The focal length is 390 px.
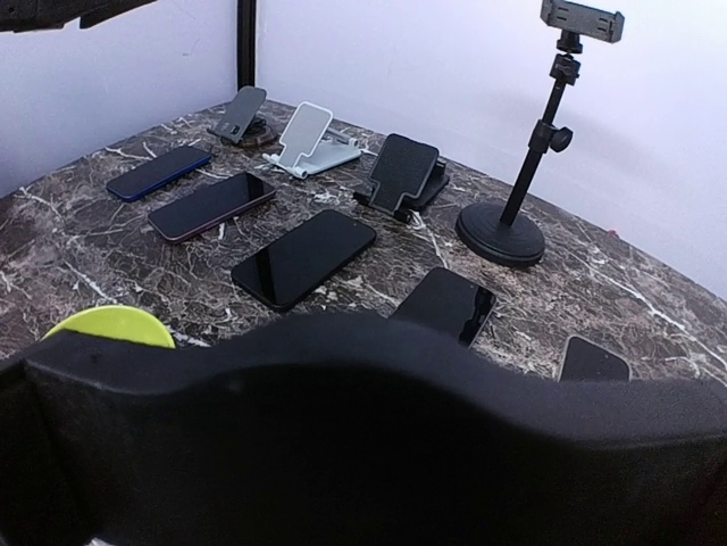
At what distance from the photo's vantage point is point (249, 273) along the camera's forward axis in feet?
1.131

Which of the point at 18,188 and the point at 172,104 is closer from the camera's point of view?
the point at 18,188

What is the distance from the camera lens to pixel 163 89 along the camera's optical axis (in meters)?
0.635

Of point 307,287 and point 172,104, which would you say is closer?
point 307,287

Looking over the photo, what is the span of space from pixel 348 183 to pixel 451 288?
218 mm

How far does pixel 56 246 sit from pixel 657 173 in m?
0.792

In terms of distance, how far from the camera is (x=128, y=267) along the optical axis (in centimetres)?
34.0

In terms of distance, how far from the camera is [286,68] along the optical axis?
2.384 ft

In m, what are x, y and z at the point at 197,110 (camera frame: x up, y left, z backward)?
(0.346, 0.331, -0.733)

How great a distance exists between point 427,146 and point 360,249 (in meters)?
0.158

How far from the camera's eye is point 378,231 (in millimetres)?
424

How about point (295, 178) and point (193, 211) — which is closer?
point (193, 211)

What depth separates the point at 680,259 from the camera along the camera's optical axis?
0.464m

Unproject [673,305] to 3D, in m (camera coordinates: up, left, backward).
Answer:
(-0.041, -0.416, -0.387)

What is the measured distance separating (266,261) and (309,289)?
0.176ft

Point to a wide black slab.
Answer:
[364,444]

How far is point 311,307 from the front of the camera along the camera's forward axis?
0.329 metres

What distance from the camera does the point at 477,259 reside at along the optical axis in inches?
15.96
